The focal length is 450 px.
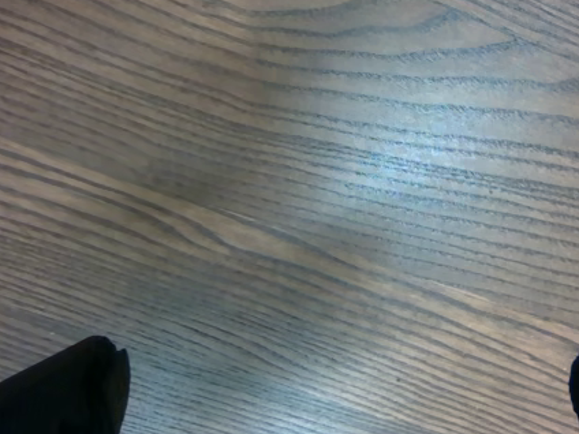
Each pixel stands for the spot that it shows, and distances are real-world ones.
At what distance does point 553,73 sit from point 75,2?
215mm

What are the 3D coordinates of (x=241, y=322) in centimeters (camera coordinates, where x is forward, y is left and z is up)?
(21.1, 2.2, -4.9)

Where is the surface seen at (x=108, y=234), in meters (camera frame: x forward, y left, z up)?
(0.207, 0.080, -0.007)

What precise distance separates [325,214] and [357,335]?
60 millimetres

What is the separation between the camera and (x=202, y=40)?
0.195 metres

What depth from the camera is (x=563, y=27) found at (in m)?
0.191

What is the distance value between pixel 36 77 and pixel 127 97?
3.9 centimetres

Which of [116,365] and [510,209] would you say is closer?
[116,365]

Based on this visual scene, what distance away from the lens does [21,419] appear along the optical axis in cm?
7.2

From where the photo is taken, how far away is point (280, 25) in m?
0.194

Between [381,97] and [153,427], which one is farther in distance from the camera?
[153,427]

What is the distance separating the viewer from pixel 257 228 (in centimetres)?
20.5

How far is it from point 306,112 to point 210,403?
144 millimetres

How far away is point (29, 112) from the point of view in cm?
20.1

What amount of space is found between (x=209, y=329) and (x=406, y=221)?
0.343 ft

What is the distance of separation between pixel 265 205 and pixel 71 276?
0.304 ft

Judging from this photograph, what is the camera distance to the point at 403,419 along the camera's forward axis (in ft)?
0.711

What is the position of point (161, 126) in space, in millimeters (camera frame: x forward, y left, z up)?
(200, 55, 40)

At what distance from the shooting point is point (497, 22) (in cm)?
19.1

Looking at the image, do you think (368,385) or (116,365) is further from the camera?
(368,385)

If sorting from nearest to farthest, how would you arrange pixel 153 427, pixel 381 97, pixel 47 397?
1. pixel 47 397
2. pixel 381 97
3. pixel 153 427

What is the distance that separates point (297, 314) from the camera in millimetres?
210

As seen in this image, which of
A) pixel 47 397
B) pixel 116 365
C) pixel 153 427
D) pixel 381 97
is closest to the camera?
pixel 47 397
